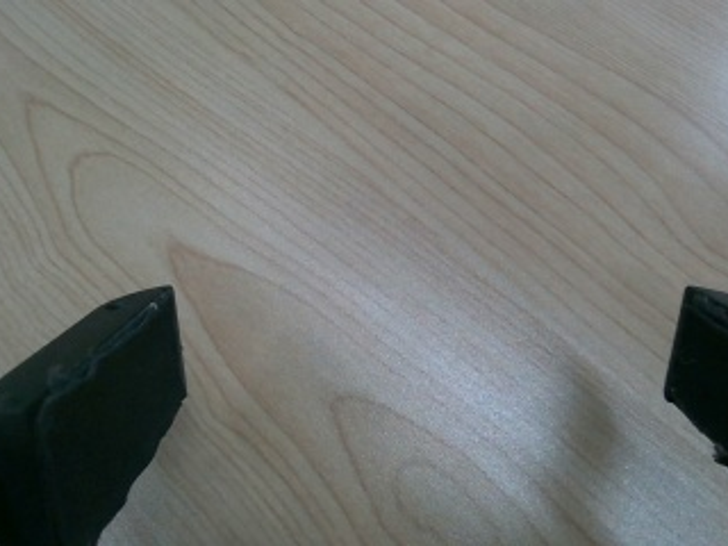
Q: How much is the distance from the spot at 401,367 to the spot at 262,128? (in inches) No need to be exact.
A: Estimated: 3 in.
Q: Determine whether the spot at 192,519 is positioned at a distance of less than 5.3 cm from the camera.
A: No.
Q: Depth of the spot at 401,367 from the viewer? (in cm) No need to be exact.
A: Estimated at 12 cm.
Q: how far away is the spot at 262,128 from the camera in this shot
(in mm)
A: 145 mm.
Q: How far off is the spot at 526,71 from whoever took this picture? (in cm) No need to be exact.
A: 15 cm.
